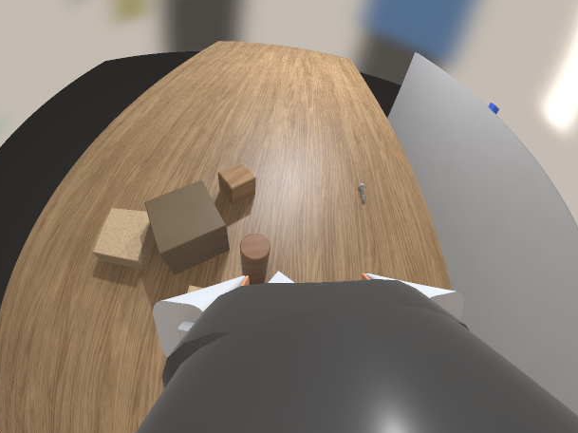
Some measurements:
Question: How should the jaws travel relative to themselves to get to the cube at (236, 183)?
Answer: 7 cm to the left, then 7 cm up, then 10 cm forward

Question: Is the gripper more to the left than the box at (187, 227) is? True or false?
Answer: false

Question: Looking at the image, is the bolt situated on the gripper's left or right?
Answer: right

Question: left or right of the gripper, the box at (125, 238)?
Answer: left

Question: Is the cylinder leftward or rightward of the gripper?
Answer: left

